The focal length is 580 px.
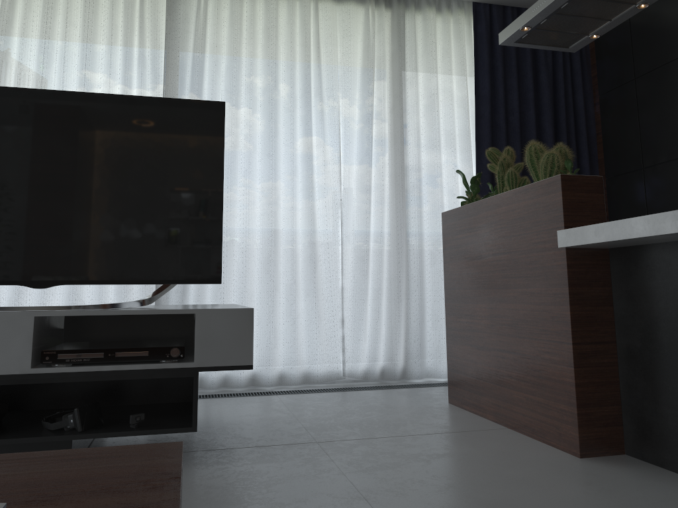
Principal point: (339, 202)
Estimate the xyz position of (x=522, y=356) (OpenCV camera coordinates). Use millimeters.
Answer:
(720, 606, 2293)

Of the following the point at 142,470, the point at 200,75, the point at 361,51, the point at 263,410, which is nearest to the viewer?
the point at 142,470

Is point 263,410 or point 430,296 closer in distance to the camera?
point 263,410

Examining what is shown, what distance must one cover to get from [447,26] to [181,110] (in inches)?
96.8

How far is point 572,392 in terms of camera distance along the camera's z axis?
1991mm

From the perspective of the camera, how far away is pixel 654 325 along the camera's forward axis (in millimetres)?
1877

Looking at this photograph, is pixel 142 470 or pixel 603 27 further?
pixel 603 27

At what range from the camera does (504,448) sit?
2.07 metres

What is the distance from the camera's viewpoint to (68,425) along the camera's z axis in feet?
6.01

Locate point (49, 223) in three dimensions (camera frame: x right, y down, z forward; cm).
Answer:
(-102, 8, 205)

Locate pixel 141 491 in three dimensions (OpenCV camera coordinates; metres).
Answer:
(-0.21, 0.31, 0.63)

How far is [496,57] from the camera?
4.08m

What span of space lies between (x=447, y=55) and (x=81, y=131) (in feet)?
8.76

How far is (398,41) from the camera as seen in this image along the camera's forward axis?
3.95 m

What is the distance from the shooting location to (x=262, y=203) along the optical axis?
11.9ft

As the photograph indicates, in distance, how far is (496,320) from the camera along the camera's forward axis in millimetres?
2493

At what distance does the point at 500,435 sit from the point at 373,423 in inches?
21.2

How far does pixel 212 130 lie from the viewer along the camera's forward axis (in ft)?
7.36

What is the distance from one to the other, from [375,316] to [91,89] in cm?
219

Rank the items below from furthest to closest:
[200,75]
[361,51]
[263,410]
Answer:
[361,51]
[200,75]
[263,410]

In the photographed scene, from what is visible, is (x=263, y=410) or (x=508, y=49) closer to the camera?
(x=263, y=410)

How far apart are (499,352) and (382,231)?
1405 mm

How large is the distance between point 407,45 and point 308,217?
1415 mm
